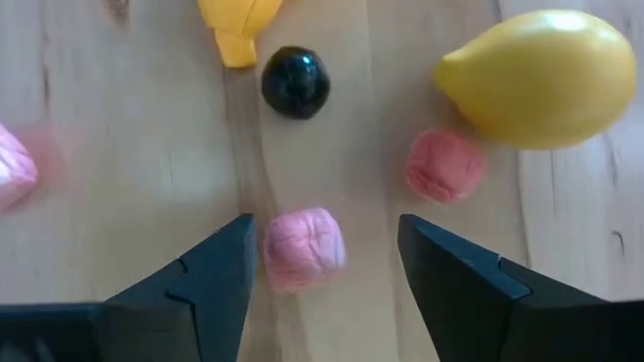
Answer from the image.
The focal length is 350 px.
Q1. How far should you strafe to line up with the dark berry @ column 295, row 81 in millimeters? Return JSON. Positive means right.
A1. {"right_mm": -13}

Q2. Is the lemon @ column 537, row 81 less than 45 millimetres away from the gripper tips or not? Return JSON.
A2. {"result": false}

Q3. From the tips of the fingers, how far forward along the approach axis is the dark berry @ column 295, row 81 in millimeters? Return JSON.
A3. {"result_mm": 17}

